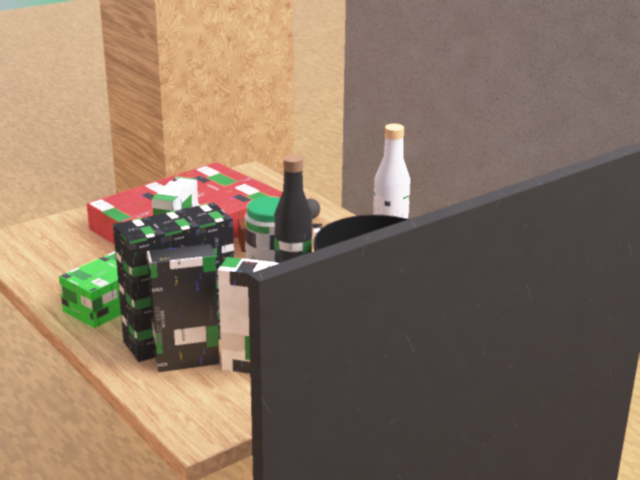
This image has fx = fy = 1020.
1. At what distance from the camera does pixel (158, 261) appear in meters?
1.37 m
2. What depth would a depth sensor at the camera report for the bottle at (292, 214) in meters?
1.57 m
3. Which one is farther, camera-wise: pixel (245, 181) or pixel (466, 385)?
Pixel (245, 181)
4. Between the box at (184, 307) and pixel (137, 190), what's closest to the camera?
The box at (184, 307)
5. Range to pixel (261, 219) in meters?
1.66 m
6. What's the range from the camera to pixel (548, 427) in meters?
1.39 m
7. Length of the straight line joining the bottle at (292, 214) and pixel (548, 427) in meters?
0.50 m
